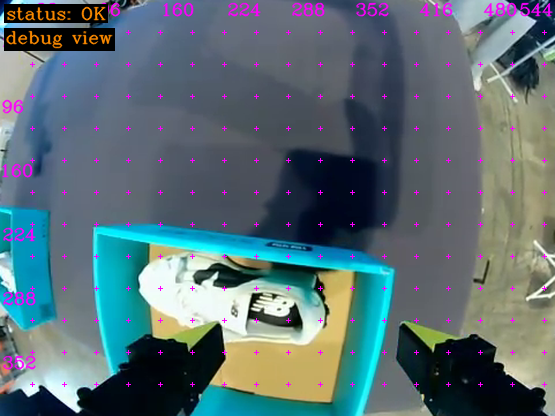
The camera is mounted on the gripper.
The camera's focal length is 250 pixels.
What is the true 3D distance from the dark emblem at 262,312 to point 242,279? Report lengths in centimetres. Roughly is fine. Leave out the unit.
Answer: 6
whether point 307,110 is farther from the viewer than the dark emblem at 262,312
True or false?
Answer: True.
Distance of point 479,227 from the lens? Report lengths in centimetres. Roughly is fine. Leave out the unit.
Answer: 33
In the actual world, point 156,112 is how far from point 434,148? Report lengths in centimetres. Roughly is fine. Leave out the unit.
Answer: 52
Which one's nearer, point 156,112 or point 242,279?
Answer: point 242,279
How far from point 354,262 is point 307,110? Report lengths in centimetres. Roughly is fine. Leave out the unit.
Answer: 27
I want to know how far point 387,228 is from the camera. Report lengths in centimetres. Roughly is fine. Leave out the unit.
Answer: 36
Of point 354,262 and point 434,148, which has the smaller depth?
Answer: point 354,262
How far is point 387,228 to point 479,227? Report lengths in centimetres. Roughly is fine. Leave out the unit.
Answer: 20
